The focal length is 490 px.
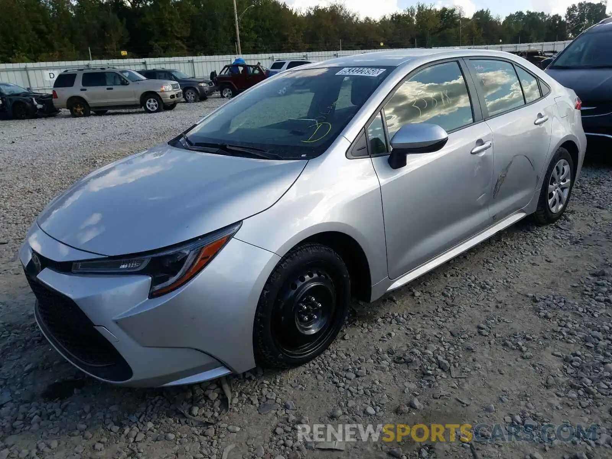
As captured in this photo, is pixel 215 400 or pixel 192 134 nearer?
pixel 215 400

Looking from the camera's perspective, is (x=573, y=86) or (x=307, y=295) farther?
(x=573, y=86)

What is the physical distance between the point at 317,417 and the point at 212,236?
103cm

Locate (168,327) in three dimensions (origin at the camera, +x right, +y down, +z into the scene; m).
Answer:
(-0.60, 0.43, 2.16)

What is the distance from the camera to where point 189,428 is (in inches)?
94.2

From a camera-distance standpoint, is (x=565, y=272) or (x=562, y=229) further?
(x=562, y=229)

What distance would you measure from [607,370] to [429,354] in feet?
2.99

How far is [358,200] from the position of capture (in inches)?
107

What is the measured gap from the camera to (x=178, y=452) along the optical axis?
2.25 meters

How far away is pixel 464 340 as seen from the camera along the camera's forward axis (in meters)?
2.97

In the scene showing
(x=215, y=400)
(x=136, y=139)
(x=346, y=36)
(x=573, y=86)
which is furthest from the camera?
(x=346, y=36)

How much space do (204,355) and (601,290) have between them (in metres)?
2.79

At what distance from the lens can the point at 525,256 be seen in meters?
4.08

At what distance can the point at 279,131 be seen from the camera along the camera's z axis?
312 cm

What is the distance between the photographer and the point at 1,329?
327 cm

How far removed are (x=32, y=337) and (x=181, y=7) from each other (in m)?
62.9

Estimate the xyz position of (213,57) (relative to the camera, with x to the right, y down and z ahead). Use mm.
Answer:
(-6844, -12714, 36438)

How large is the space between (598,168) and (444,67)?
4.26m

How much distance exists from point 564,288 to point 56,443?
10.8 ft

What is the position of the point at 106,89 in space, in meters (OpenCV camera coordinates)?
(-7.19, -5.03, 17.77)

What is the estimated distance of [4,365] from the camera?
9.55 ft

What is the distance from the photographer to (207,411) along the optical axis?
8.19ft

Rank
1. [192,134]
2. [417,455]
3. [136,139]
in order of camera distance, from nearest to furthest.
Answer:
[417,455] < [192,134] < [136,139]
